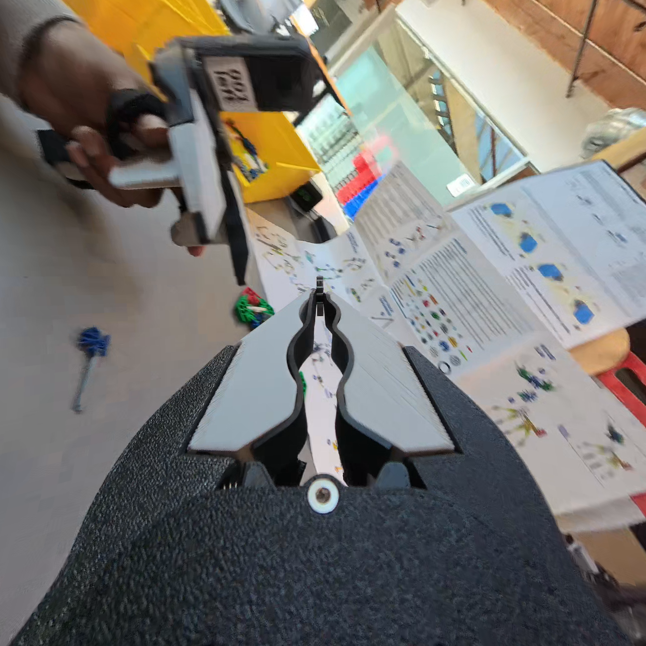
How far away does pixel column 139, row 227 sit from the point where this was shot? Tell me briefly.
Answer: I'd say 25.7 centimeters.
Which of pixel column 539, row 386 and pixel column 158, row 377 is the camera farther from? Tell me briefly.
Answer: I think pixel column 539, row 386.
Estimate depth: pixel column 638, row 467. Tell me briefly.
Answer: Roughly 29.3 centimeters.
